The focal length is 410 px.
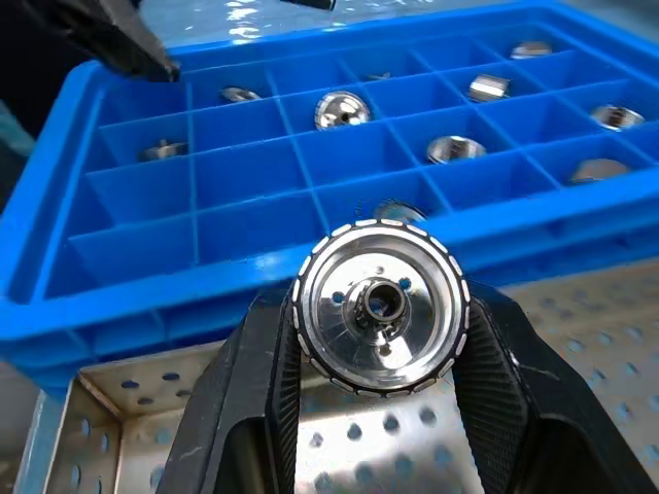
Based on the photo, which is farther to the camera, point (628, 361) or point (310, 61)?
point (310, 61)

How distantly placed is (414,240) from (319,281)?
0.021 metres

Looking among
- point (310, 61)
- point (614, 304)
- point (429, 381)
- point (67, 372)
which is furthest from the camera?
point (310, 61)

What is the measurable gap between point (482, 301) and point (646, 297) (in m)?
0.149

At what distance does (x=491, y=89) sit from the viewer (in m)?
0.262

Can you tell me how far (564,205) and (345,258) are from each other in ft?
0.361

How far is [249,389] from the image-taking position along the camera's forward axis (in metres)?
0.062

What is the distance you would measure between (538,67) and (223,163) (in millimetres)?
237

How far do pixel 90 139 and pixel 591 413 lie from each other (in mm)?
255

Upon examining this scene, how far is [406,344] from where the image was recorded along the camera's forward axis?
77 millimetres

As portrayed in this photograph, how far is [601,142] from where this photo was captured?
217 mm

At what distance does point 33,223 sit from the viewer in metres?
0.159

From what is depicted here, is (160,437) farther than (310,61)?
No

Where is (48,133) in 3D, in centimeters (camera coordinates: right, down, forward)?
(-14.4, -6.0, 21.0)

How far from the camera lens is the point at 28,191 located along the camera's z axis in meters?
0.173

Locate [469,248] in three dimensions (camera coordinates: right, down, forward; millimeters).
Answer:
(53, 1, 147)

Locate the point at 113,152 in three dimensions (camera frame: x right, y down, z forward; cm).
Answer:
(-13.0, -5.8, 24.8)

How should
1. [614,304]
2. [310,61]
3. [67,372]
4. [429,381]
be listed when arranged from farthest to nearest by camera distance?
[310,61]
[614,304]
[67,372]
[429,381]

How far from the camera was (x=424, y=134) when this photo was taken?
0.795ft

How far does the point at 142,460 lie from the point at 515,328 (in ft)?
0.451

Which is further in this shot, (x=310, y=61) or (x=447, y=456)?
(x=310, y=61)

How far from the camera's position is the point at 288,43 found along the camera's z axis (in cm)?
28.8

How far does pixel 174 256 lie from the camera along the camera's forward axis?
0.613ft
